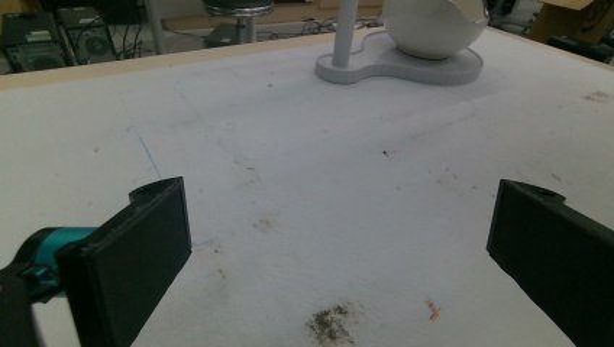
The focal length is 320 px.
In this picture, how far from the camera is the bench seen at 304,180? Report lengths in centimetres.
24.0 centimetres
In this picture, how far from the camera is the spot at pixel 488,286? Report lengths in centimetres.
18.1 centimetres
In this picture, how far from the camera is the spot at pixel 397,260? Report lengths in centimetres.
19.0 centimetres
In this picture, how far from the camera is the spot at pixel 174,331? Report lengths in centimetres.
14.7 centimetres
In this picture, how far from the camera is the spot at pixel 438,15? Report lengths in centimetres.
35.9 centimetres
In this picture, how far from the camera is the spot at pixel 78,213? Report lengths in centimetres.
19.6 centimetres
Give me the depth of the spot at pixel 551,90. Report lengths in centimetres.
42.7 centimetres
